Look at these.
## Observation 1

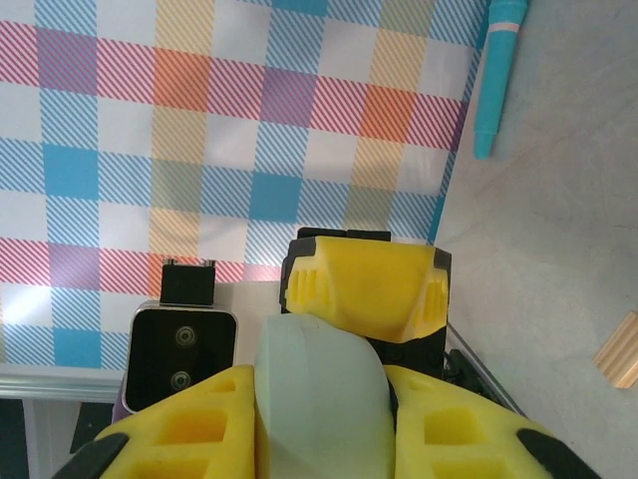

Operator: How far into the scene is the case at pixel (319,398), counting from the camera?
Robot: 7.2 centimetres
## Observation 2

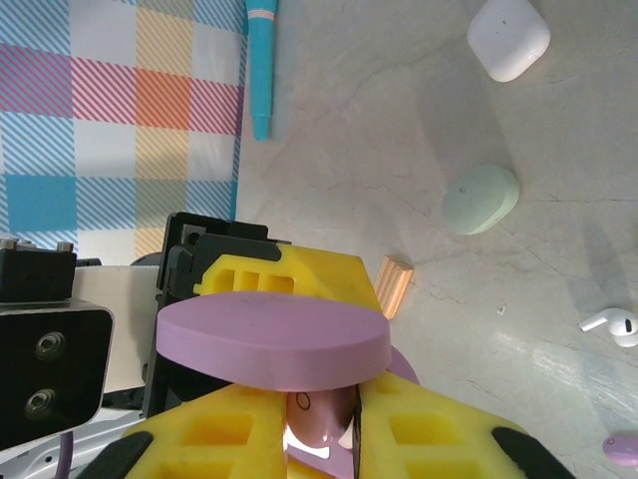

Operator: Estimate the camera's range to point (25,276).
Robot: 12.4 centimetres
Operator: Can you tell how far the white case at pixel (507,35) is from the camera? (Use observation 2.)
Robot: 26.7 centimetres
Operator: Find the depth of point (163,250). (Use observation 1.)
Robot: 72.0 centimetres
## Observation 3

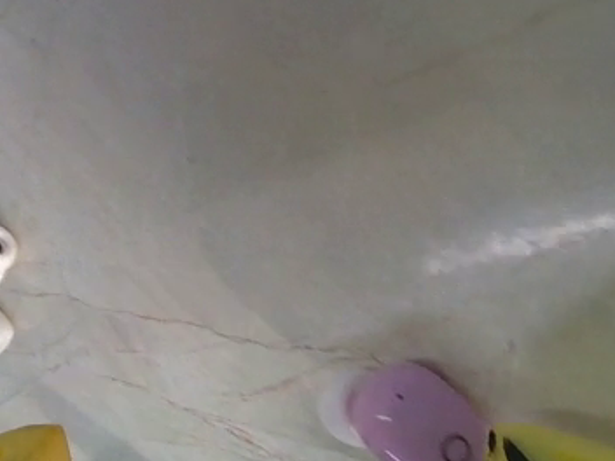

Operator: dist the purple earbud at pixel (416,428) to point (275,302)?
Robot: 3.1 centimetres
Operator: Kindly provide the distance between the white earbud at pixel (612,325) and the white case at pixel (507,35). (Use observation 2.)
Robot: 20.0 centimetres
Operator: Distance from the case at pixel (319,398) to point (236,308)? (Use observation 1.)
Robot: 11.6 centimetres
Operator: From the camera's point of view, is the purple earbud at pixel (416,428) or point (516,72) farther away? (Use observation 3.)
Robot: the purple earbud at pixel (416,428)
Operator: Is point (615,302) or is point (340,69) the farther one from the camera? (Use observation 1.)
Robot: point (340,69)
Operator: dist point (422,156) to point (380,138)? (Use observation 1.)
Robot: 8.9 centimetres
